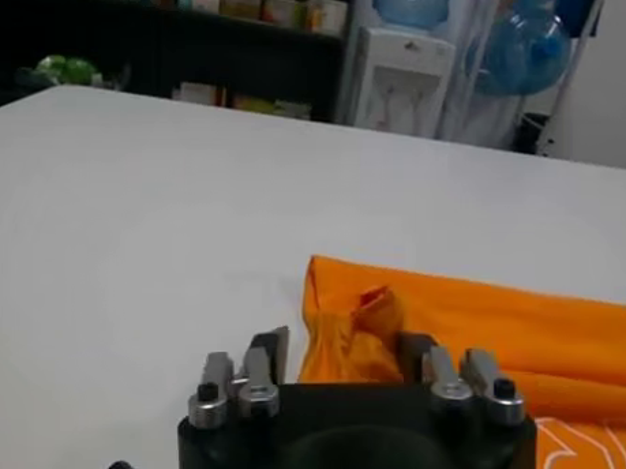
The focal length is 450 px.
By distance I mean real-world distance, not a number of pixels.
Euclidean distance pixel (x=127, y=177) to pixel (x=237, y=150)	131 mm
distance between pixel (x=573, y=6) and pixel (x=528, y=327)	1625 mm
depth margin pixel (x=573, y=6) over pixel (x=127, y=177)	1101 mm
